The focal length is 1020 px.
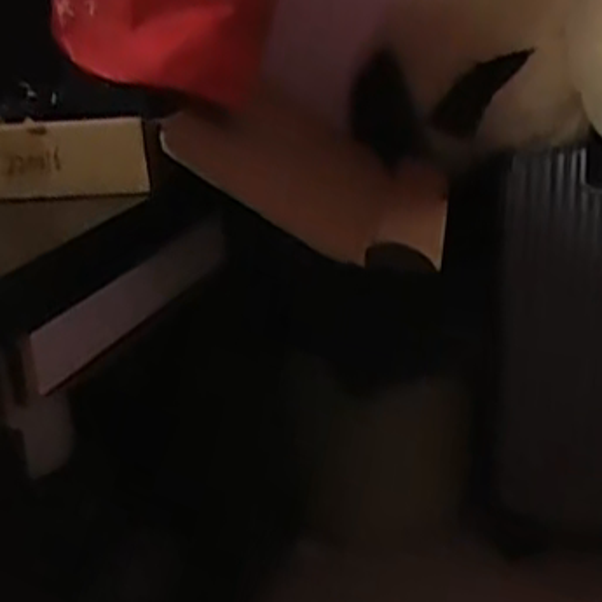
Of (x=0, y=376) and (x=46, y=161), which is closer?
(x=0, y=376)

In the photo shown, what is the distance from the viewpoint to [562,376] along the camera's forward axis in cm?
154.2

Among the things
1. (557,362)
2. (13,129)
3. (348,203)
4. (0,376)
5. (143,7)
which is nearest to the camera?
(0,376)

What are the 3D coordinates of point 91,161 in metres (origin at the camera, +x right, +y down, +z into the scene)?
(-0.225, -0.150, 1.085)

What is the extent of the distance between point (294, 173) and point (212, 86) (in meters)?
0.163

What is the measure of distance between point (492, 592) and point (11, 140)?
102.5 centimetres

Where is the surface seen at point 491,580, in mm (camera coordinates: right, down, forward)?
(299, 440, 1608)

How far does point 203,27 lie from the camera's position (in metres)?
1.176

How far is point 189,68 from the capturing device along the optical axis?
122.2 cm

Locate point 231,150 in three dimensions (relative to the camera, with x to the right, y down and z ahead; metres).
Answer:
(-0.089, -0.190, 1.294)

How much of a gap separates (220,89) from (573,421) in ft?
2.479

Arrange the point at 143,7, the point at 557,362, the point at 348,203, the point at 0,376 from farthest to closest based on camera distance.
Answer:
the point at 557,362 > the point at 348,203 > the point at 143,7 > the point at 0,376

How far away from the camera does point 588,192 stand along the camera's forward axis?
1.430 m

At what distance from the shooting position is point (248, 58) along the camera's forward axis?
4.076 feet

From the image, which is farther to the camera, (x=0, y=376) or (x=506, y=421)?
(x=506, y=421)

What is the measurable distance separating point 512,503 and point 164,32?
2.953ft

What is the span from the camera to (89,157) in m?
1.081

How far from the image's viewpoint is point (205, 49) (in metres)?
1.203

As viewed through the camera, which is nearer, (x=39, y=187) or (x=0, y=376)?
(x=0, y=376)

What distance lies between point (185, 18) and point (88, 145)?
0.209 m

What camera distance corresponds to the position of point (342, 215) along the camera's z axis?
134.0cm

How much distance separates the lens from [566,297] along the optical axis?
4.880ft

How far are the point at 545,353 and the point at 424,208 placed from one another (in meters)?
0.343
